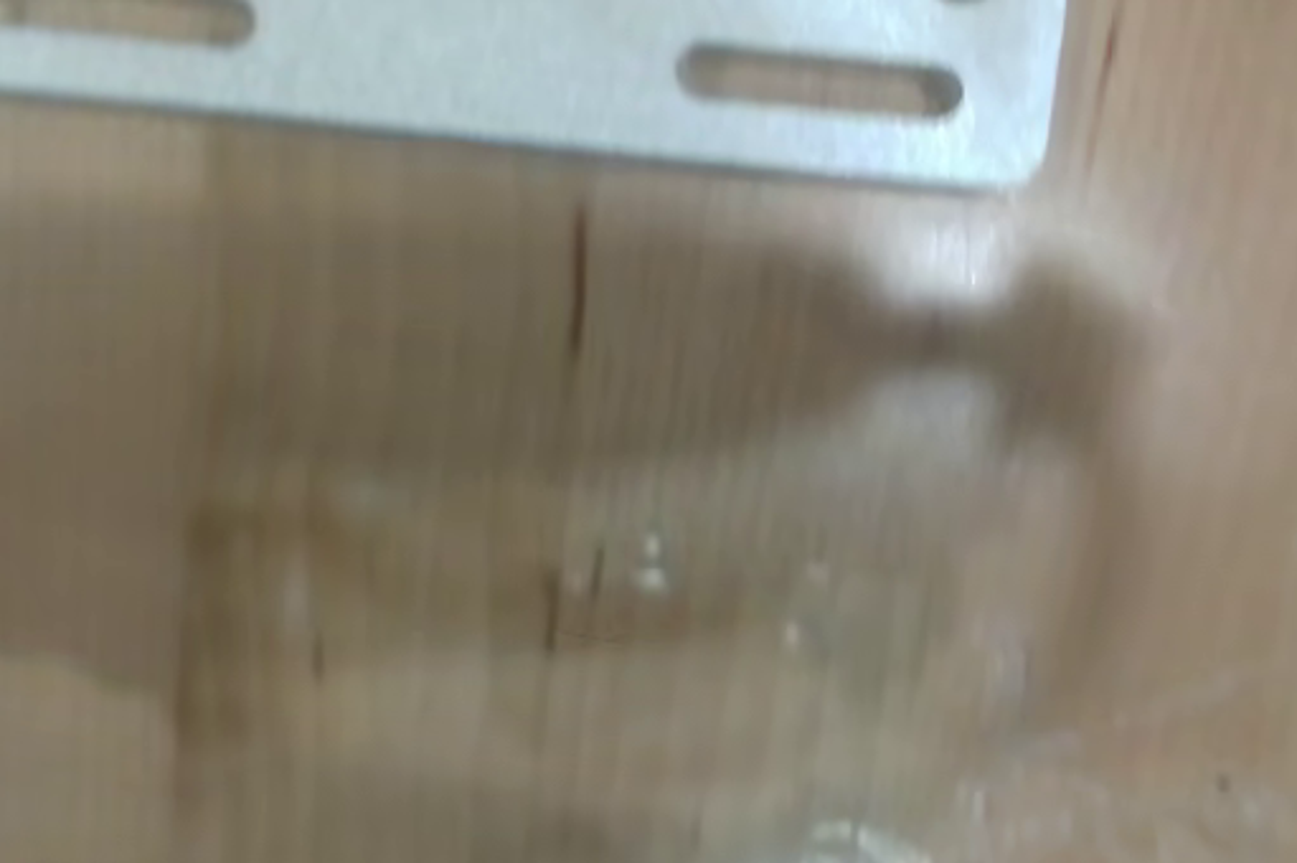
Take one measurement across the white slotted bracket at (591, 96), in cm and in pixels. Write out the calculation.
Real span ≈ 10.3 cm
Edge pixels: (31, 96), (1052, 96)
Span in pixels = 1052 − 31 = 1021 px
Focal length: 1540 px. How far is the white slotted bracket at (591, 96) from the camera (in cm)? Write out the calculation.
Depth = focal length × real span / span in pixels = 1540 × 10.3 / 1021 = 15.5 cm
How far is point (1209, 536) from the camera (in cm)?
17.8
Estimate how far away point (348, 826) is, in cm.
18.3
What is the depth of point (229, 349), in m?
0.168
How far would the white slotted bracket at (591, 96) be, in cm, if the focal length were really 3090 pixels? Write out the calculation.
Depth = focal length × real span / span in pixels = 3090 × 10.3 / 1021 = 31.2 cm
